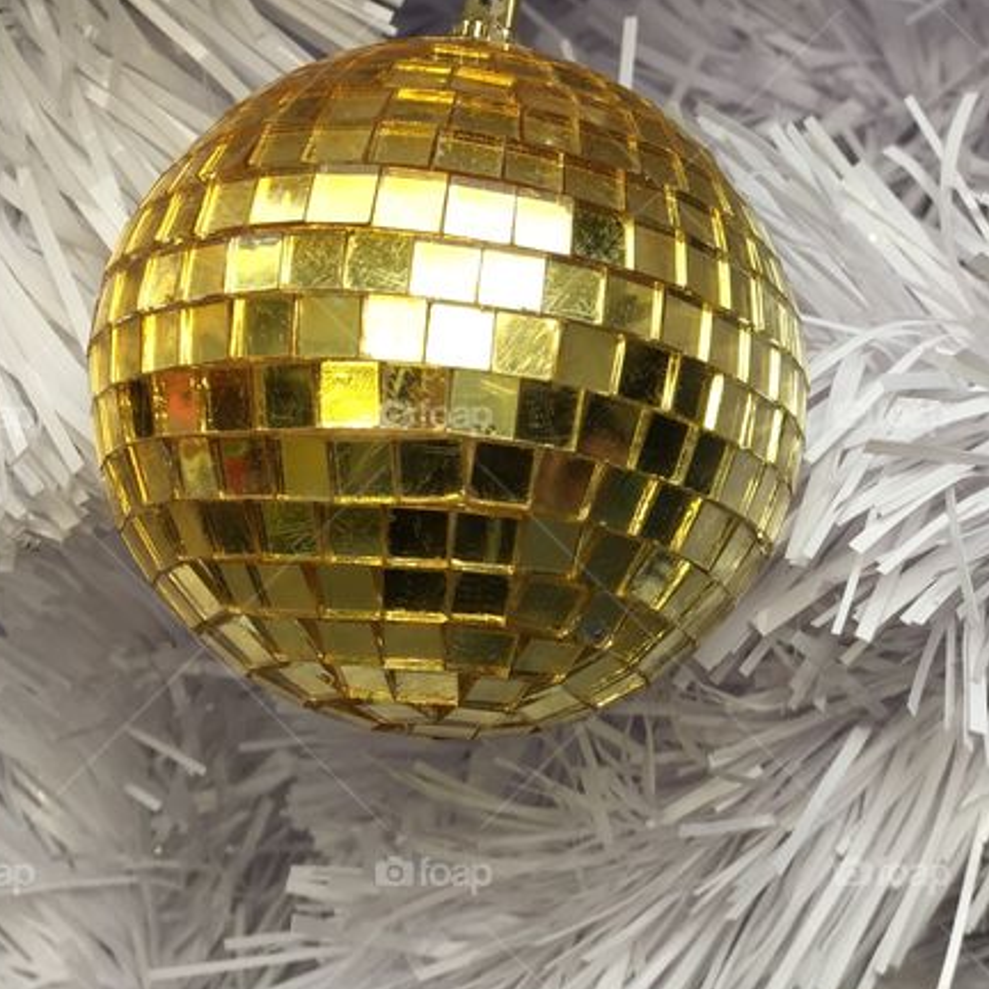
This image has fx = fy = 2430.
<question>To pick up the gold disco ball ornament at (449,388), how wide is it across?</question>
<answer>8.0 cm.</answer>
